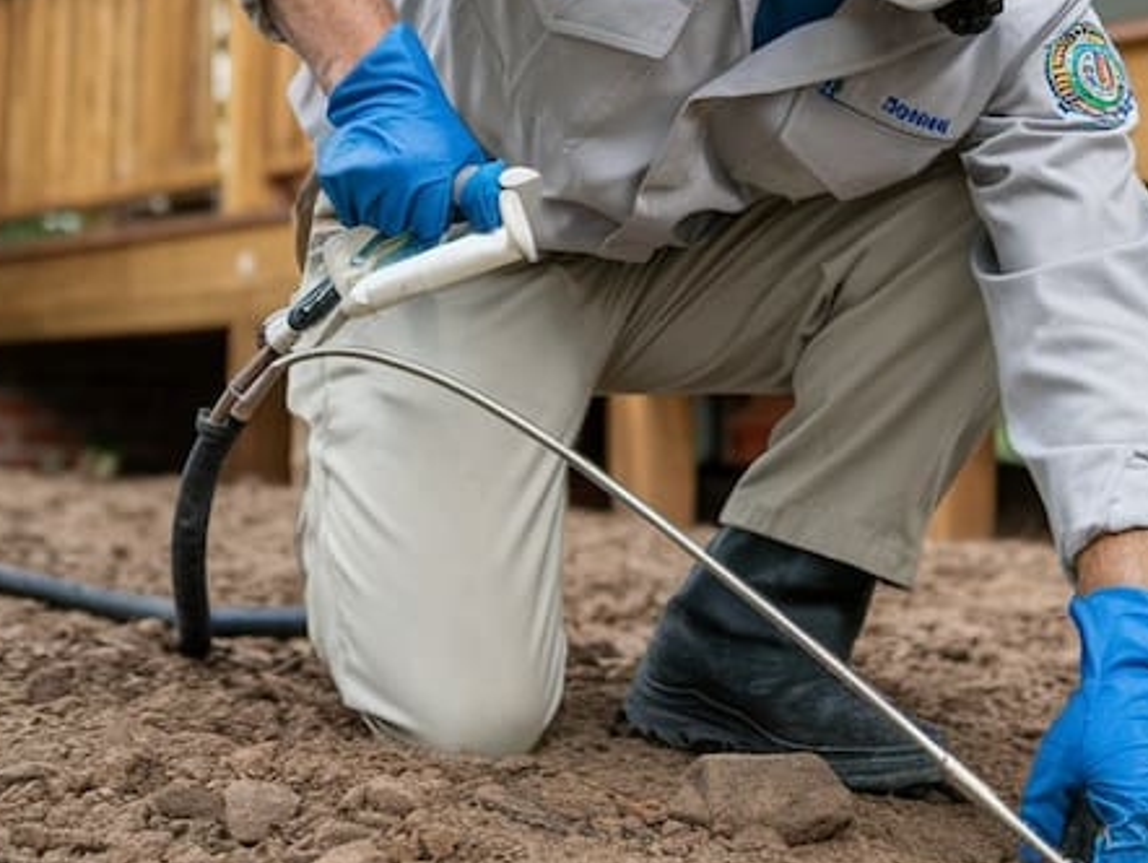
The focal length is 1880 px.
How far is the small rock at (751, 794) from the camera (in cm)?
177.8
